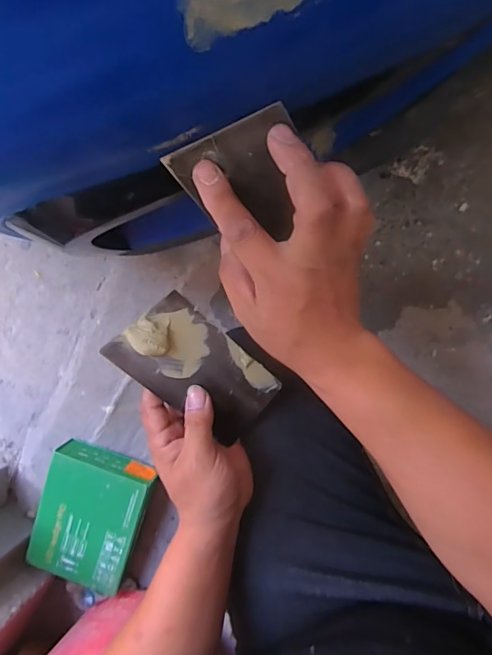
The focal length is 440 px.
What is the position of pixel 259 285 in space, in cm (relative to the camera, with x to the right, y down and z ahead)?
(0.9, -2.6, 27.2)

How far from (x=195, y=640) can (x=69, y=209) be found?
1.237ft

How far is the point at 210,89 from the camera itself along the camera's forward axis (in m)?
0.22

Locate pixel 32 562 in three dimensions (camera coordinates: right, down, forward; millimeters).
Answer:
(-368, 404, 752)

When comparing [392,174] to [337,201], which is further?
[392,174]

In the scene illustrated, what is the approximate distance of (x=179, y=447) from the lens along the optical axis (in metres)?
0.35

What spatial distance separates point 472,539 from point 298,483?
159mm

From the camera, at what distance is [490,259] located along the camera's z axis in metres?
0.64

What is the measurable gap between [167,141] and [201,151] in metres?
0.02

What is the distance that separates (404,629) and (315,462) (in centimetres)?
13.9

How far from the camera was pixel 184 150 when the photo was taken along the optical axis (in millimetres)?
256

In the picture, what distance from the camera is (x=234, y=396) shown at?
0.37 metres

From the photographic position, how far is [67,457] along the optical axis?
28.31 inches

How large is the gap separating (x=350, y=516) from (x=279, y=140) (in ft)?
1.02

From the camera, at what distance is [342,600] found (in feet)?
1.19

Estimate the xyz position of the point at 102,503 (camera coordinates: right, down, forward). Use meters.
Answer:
(-0.236, 0.291, 0.721)

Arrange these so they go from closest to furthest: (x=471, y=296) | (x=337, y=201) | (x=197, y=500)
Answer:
(x=337, y=201)
(x=197, y=500)
(x=471, y=296)

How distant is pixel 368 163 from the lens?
0.52 meters

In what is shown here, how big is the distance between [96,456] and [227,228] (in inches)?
24.24

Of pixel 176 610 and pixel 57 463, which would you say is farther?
pixel 57 463

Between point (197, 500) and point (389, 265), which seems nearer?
point (197, 500)

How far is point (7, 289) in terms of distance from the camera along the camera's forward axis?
2.807 feet

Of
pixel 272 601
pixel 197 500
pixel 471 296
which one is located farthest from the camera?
pixel 471 296
